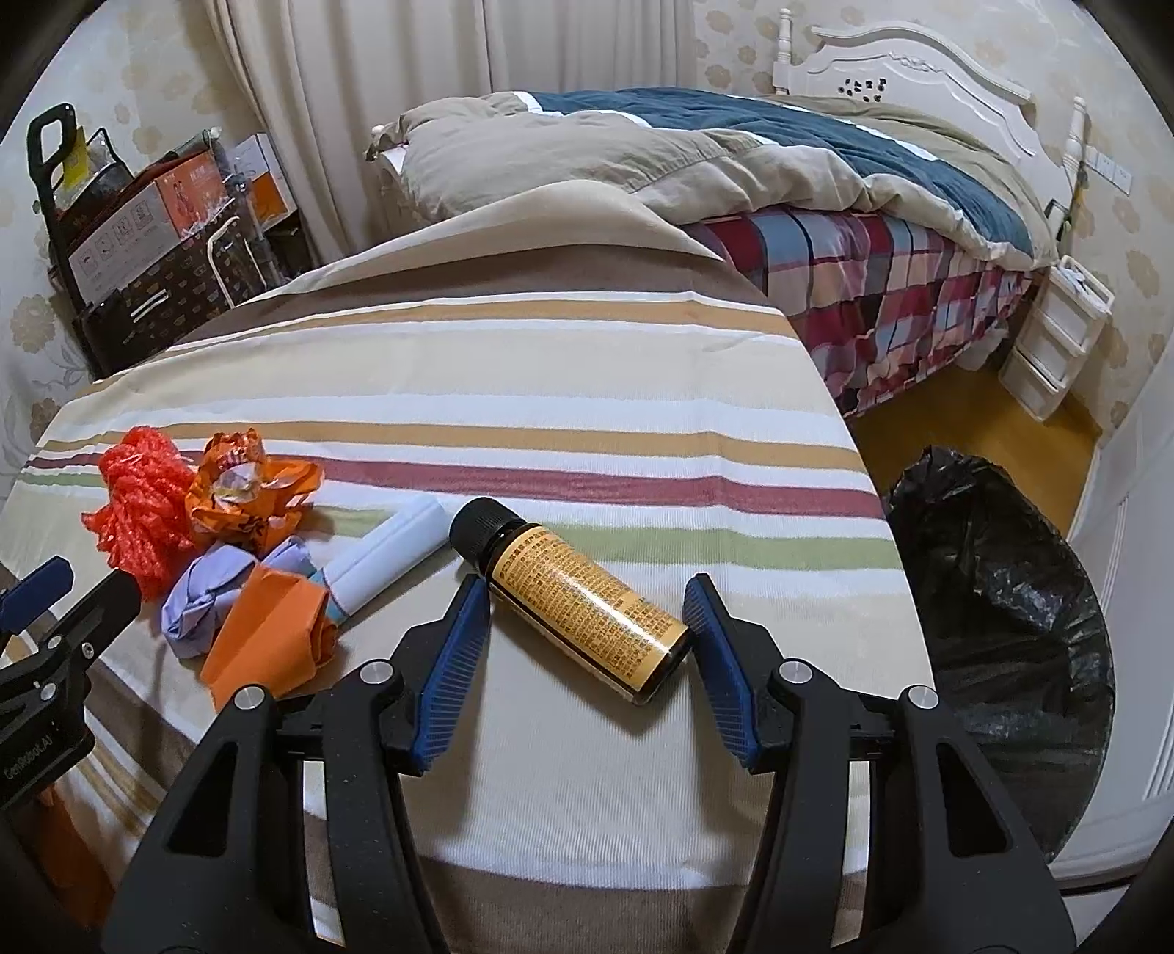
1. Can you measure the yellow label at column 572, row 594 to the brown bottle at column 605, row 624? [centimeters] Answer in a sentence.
The Euclidean distance from the yellow label at column 572, row 594 to the brown bottle at column 605, row 624 measures 1.1 cm.
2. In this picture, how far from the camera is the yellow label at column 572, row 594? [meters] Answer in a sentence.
From the lens, the yellow label at column 572, row 594 is about 0.104 m away.
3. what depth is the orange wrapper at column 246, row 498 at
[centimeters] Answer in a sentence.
The estimated depth of the orange wrapper at column 246, row 498 from the camera is 11.6 cm.
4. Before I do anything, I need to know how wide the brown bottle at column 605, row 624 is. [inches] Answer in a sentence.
The true width of the brown bottle at column 605, row 624 is 0.8 in.
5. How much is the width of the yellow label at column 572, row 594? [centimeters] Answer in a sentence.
In reality, the yellow label at column 572, row 594 is 1.9 cm wide.
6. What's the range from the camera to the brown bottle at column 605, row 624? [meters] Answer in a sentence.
The brown bottle at column 605, row 624 lies at roughly 0.100 m from the camera.
